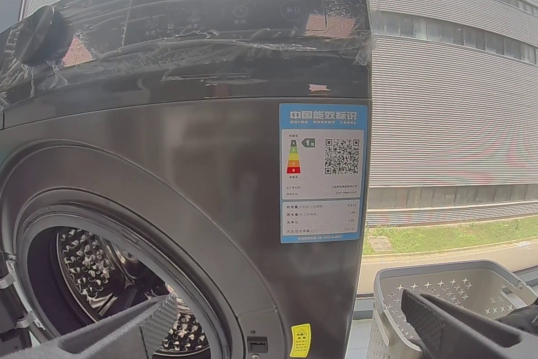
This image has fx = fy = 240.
(1) Is a blue-and-white energy label visible?
Solution: Yep
(2) Where in the image do you see a small yellow sticker, and how far from the camera (in centimeters)? Not visible? Then just say "absent".
Solution: (x=299, y=338), 22 cm
(3) Locate a washing machine and estimate the distance from the camera (centimeters). Not visible? Then just say "absent".
Solution: (x=212, y=144), 17 cm
